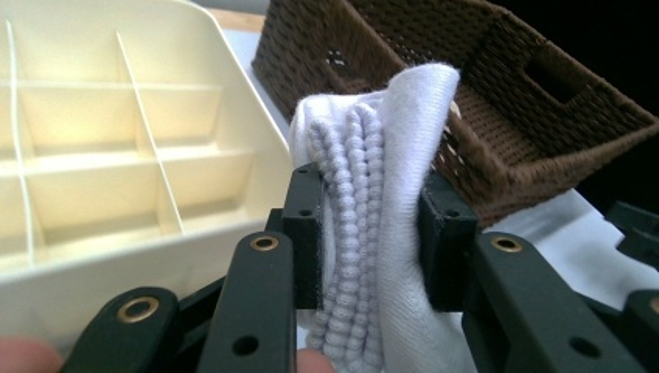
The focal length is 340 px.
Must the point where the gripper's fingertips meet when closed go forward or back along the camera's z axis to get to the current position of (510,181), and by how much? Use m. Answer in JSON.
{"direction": "forward", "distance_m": 0.064}

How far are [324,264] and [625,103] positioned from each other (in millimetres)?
503

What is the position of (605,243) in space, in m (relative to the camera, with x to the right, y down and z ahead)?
(0.343, 0.071, 0.416)

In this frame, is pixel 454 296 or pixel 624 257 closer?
pixel 454 296

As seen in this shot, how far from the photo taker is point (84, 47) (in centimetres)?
23.5

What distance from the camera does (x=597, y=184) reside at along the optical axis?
1.633 ft

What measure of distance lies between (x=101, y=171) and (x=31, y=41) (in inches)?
5.01

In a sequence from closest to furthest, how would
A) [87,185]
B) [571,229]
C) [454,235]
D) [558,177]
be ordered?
[454,235]
[87,185]
[558,177]
[571,229]

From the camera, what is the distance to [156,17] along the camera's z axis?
9.60 inches

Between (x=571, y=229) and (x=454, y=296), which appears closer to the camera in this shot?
(x=454, y=296)

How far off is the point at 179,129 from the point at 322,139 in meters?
0.19

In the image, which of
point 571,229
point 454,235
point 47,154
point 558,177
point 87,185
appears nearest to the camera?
point 454,235

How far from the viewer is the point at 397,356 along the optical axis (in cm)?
8.0

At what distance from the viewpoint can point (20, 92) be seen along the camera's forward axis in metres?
0.18

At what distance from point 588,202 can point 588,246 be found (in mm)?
106

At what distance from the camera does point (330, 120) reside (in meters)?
0.10

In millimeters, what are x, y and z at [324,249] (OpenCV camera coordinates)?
(-1, 17, 92)

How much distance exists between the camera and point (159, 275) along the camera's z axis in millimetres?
150

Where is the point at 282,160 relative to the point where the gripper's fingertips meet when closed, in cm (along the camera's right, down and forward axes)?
(-3.6, -1.6, 7.8)

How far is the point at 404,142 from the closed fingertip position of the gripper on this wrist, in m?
0.03

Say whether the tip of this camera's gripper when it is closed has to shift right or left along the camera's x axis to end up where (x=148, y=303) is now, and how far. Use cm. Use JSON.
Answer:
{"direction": "left", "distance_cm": 4.2}

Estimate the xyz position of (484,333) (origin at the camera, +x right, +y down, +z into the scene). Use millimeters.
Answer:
(31, 30, 68)

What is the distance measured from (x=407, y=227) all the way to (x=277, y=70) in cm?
27.3

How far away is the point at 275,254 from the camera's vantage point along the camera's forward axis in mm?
68

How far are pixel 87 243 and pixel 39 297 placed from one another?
0.08 m

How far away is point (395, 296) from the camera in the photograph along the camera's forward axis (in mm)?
83

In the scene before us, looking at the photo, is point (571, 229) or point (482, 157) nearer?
point (482, 157)
